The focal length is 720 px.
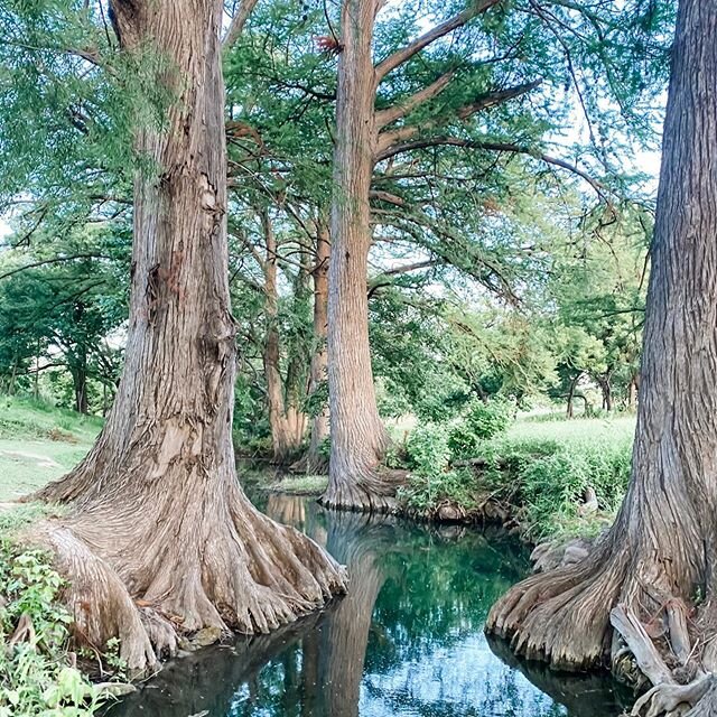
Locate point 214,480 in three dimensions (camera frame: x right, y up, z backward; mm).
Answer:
(-1233, -1041, -6137)

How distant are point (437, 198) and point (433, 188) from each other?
0.31 meters

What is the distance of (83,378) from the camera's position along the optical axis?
22.2 meters

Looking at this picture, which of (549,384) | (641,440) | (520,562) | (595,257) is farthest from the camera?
(549,384)

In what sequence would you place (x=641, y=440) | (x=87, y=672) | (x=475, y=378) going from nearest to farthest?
(x=87, y=672)
(x=641, y=440)
(x=475, y=378)

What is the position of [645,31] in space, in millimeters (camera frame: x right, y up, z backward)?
(3126, 3553, -7797)

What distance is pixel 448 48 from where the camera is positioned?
12.7m

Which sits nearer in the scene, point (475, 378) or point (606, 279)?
point (606, 279)

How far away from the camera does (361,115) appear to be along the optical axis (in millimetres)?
12664

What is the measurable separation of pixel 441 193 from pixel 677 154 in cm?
878

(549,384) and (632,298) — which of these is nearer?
(632,298)

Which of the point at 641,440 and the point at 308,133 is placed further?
the point at 308,133

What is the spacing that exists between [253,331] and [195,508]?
12.9m

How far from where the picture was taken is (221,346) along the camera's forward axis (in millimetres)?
6129

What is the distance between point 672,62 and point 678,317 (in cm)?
213

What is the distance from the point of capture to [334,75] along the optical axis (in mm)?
13633

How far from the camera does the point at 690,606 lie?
4805 mm

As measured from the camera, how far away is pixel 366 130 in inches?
501

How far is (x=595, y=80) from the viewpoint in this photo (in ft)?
35.1

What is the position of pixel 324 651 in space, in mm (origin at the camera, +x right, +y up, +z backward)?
(-268, -2298, -5621)

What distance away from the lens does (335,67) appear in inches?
540

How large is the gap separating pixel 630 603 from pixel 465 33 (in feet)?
33.2

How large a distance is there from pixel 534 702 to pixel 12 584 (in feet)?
11.1
